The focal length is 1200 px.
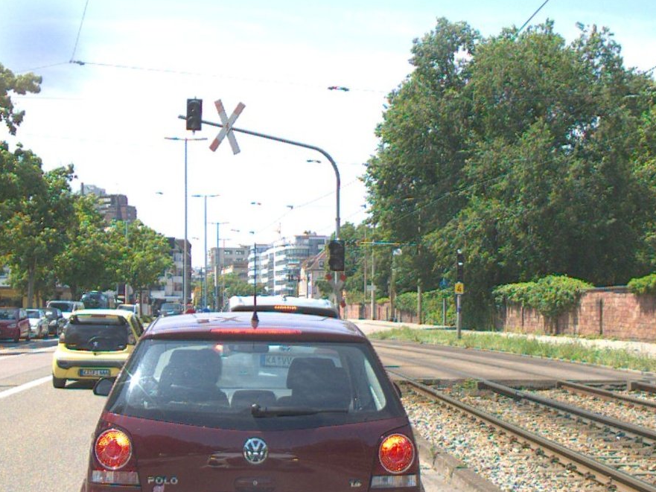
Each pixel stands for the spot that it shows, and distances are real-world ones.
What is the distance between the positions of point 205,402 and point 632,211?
242 ft

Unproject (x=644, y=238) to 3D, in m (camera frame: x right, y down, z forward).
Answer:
(19.17, -0.39, 74.30)

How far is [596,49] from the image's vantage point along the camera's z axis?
238 feet

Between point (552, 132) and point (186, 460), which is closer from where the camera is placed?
point (186, 460)

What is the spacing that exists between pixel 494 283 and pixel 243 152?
4292cm

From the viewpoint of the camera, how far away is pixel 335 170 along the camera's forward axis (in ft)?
99.0

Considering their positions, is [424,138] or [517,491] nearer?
[517,491]

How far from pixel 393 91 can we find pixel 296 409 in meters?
70.7

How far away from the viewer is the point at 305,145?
30248 millimetres

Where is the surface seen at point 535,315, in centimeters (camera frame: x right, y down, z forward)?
(1039, 333, 6110)

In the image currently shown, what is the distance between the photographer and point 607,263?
73.4 meters

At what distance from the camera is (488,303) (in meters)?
70.3

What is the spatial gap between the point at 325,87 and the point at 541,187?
4531 centimetres

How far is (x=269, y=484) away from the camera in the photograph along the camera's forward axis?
5.12m

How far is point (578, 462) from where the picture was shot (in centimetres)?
1201

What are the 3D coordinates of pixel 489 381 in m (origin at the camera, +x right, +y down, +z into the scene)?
(3.17, 2.54, 23.73)

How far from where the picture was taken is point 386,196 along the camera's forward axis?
249ft

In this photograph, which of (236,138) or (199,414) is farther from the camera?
(236,138)

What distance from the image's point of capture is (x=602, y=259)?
7734 cm

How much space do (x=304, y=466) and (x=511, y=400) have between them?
16.2 m

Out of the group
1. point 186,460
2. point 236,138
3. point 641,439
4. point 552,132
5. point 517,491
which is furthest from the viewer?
point 552,132

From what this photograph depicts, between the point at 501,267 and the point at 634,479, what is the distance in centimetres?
6179

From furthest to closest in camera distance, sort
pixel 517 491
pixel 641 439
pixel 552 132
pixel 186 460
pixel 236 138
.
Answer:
pixel 552 132
pixel 236 138
pixel 641 439
pixel 517 491
pixel 186 460
